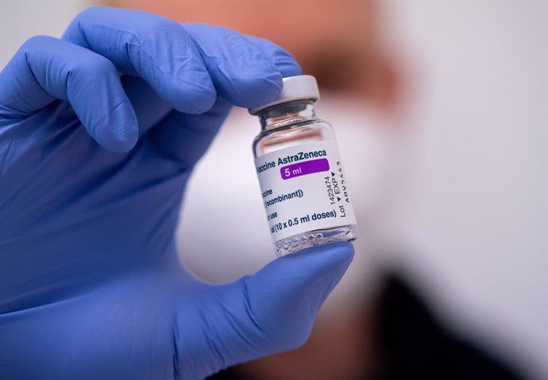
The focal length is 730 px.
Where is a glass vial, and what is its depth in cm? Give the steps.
Location: (300, 171)
Endpoints: (284, 79), (313, 244)
Apparent span = √((313 - 284)² + (244 - 79)²) = 168 px
Actual span ≈ 4.5 cm
Depth = focal length × actual span / apparent span = 730 × 4.5 / 168 = 19.6 cm
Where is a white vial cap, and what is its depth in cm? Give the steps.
Location: (294, 91)
Endpoints: (249, 110), (316, 82)
Apparent span = √((316 - 249)² + (110 - 82)²) = 73 px
Actual span ≈ 2.0 cm
Depth = focal length × actual span / apparent span = 730 × 2.0 / 73 = 20.0 cm
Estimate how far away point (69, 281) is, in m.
0.218
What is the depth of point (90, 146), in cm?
22.0
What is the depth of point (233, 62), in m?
0.203
